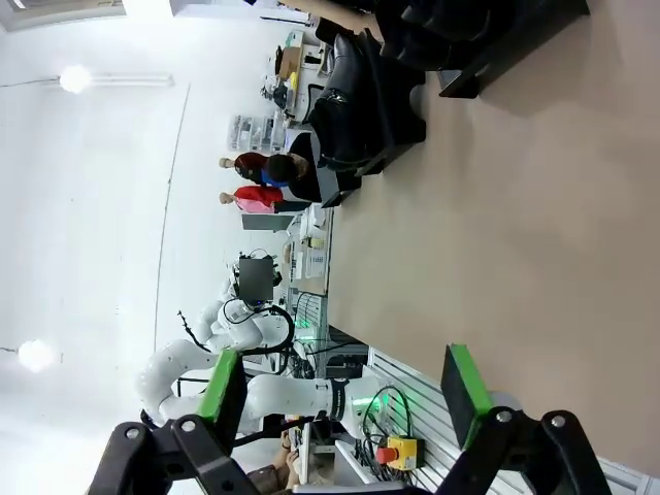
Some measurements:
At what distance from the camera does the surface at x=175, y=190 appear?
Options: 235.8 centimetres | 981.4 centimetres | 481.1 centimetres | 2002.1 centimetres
481.1 centimetres
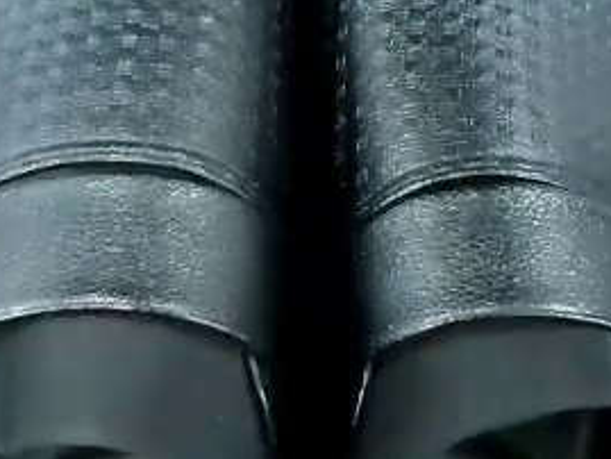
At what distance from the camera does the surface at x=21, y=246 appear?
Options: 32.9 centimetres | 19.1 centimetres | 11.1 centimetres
11.1 centimetres
